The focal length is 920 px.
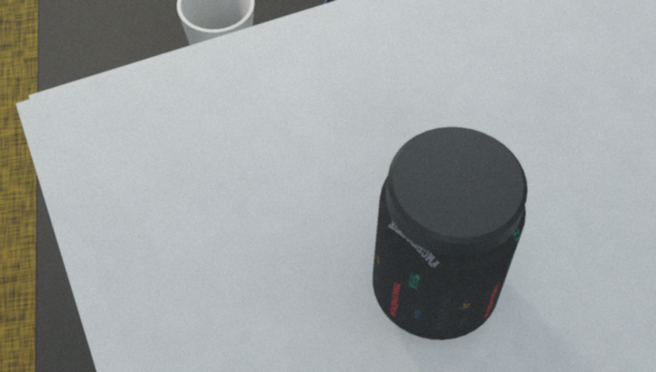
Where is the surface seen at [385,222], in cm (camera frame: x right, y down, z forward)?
(2.5, 1.6, 39.5)

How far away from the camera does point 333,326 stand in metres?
0.454

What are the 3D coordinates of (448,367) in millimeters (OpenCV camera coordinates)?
(58, 87, 442)

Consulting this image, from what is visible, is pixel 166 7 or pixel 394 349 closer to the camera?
pixel 394 349

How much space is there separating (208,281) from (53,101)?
15.2cm

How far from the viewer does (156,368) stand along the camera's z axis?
0.442 meters

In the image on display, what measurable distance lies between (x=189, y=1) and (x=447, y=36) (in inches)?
13.84

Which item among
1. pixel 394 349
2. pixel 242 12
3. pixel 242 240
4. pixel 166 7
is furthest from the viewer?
pixel 166 7

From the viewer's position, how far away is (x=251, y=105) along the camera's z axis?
1.737 feet

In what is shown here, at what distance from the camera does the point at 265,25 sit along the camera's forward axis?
563 millimetres

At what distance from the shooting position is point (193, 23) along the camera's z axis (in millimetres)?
856

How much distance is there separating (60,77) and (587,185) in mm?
566

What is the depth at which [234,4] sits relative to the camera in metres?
0.855

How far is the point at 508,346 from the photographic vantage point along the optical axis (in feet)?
1.472

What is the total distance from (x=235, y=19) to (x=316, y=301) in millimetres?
468

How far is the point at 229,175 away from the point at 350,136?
0.235 ft

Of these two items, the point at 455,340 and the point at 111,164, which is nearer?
the point at 455,340

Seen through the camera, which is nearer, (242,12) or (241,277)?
(241,277)

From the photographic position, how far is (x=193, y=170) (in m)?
0.504

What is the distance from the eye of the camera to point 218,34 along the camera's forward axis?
0.804m

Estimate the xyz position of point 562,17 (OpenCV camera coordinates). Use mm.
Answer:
(145, -104, 567)

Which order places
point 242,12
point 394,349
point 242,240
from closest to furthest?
point 394,349 < point 242,240 < point 242,12

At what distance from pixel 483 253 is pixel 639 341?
0.120 meters
